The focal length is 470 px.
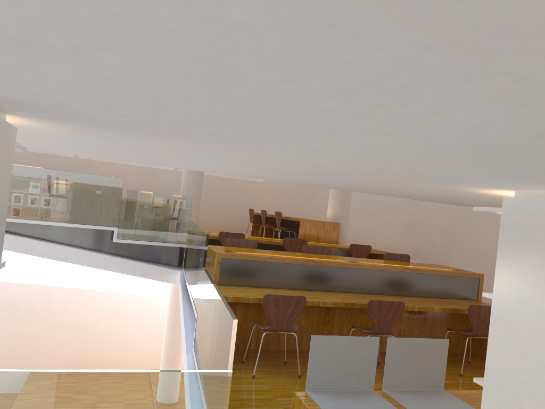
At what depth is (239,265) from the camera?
464 centimetres

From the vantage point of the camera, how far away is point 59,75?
74cm

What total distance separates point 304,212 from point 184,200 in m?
5.09

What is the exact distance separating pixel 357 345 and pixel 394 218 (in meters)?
7.46

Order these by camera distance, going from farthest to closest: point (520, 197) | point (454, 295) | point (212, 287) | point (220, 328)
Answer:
point (454, 295) > point (212, 287) > point (220, 328) > point (520, 197)

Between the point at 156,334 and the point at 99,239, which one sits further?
the point at 156,334

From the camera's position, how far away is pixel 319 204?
12.3m

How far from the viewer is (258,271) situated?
185 inches

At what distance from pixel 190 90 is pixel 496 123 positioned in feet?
1.58

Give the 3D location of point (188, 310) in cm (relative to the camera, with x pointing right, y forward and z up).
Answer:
(-103, 576, -129)

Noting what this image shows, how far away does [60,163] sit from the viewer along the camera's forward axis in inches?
408

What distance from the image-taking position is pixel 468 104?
2.12 feet

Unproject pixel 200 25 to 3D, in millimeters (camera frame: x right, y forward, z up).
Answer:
(-71, 468, 177)

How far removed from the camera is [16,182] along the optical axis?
666cm

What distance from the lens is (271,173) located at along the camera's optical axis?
2.21 meters

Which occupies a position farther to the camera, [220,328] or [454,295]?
[454,295]

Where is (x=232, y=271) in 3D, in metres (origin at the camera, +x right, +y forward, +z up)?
(-0.39, 4.62, -0.65)

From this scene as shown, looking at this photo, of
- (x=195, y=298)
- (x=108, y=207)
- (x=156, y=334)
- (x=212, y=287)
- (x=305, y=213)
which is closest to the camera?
(x=212, y=287)

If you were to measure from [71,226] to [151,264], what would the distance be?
134 cm

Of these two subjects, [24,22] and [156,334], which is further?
[156,334]

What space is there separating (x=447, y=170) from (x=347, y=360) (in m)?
1.83

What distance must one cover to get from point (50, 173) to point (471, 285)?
5854mm

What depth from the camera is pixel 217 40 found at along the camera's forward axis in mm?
503
